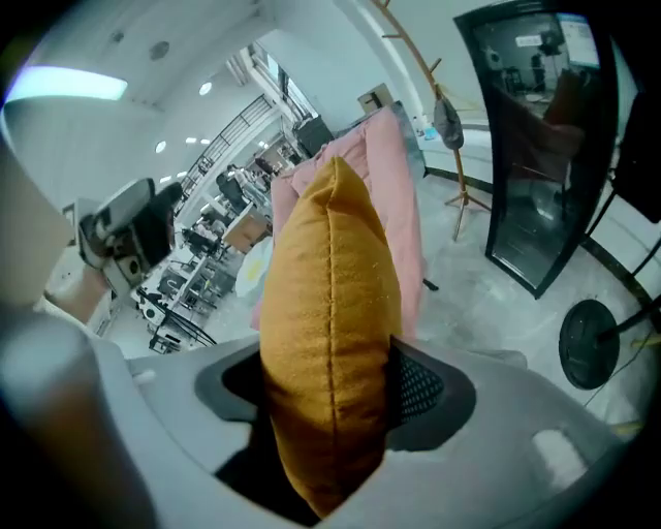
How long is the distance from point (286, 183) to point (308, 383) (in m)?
0.769

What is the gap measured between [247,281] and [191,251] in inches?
84.93

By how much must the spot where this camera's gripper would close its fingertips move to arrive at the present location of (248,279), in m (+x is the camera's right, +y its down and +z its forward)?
(-1.043, 0.220, 1.746)

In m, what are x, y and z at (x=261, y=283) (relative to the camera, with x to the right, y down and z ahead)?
(-0.783, 0.291, 1.682)

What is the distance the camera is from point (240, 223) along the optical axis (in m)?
1.979

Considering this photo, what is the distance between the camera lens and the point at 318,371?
6.7 centimetres

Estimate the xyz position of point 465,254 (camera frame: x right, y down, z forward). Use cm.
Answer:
(81.6, -2.1, 77.2)

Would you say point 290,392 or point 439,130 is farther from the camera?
point 439,130

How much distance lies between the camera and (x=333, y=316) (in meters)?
0.073

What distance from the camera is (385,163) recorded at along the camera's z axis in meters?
0.369

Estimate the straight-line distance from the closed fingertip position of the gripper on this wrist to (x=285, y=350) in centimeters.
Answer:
3.9

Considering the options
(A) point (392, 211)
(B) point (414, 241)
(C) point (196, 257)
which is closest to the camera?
(B) point (414, 241)

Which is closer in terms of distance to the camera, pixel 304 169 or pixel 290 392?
pixel 290 392

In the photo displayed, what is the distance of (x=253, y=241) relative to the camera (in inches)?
86.99

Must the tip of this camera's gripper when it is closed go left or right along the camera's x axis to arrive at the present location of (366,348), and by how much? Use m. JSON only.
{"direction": "right", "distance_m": 0.026}

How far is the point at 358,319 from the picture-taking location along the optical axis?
0.077 m

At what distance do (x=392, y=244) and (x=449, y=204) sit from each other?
1105 mm

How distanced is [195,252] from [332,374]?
4.004 meters

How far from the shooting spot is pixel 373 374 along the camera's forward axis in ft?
0.242

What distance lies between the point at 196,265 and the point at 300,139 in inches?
119.35

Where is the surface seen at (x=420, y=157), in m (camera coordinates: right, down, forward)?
(0.897, -0.999, 1.264)

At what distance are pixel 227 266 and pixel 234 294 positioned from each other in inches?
43.46

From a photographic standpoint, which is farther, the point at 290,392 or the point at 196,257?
the point at 196,257

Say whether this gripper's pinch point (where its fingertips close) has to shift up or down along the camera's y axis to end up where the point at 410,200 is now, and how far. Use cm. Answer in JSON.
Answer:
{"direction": "up", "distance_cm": 18.6}

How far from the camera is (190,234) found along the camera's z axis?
2706mm

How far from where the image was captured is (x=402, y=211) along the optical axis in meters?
0.345

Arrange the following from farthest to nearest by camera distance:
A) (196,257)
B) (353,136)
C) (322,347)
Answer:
(196,257) → (353,136) → (322,347)
